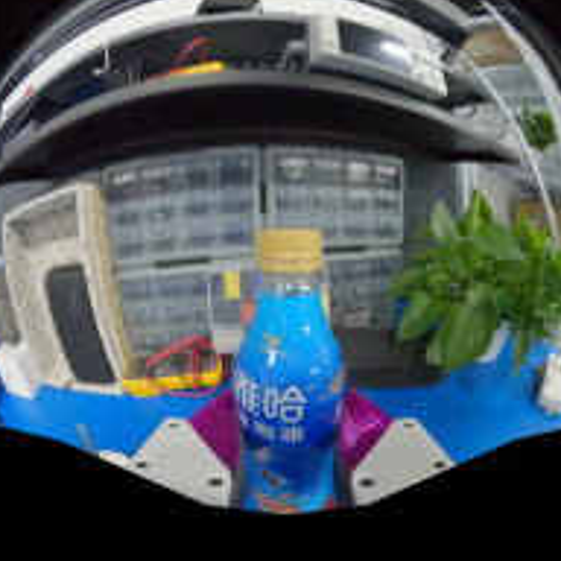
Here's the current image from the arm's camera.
<question>How far off is the spot at pixel (419, 106) from whoever took this picture?</question>
<answer>It's roughly 27.2 cm from the lens.</answer>
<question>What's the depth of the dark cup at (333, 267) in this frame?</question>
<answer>I can't tell, because I don't see any dark cup.</answer>
<question>Find a leafy green potted plant and give the pixel.</question>
<answer>(486, 273)</answer>
<question>What is the distance between the spot at pixel (170, 86) and the blue worktop at (480, 410), measured point to point?</question>
<answer>Somewhere around 62.3 cm.</answer>
